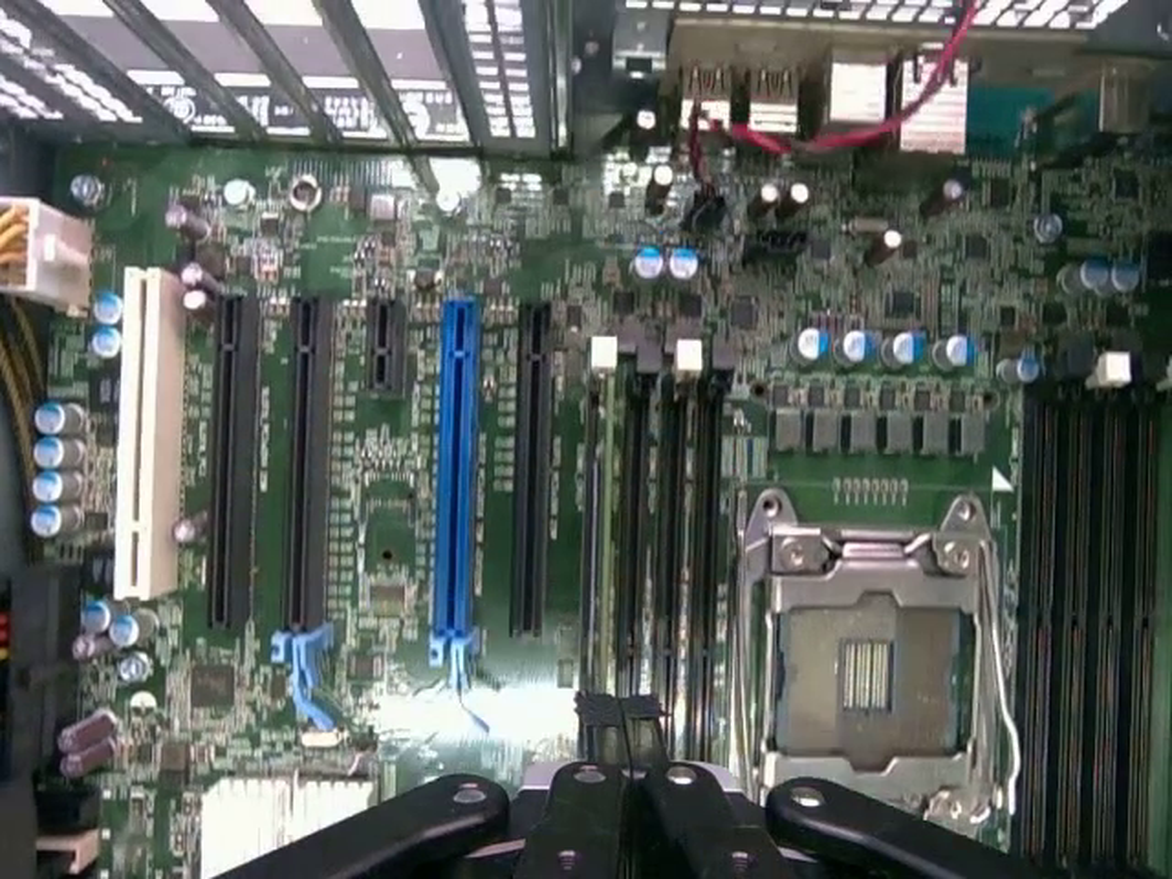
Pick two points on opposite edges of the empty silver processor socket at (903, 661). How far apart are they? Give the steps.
Physical size ≈ 7.7 cm
Opposite edges: (735, 655), (1004, 666)
Size in pixels = √((1004 - 735)² + (666 - 655)²) = 269 px
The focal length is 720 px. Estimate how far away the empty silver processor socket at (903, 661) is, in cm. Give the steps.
Distance from the camera = focal length · physical size / size in pixels = 720 · 7.7 / 269 = 20.6 cm
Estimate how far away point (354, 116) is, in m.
0.183
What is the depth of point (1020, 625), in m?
0.204
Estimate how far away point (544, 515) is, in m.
0.200
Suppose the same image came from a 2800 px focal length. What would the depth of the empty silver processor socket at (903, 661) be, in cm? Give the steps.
Distance from the camera = focal length · physical size / size in pixels = 2800 · 7.7 / 269 = 80.1 cm
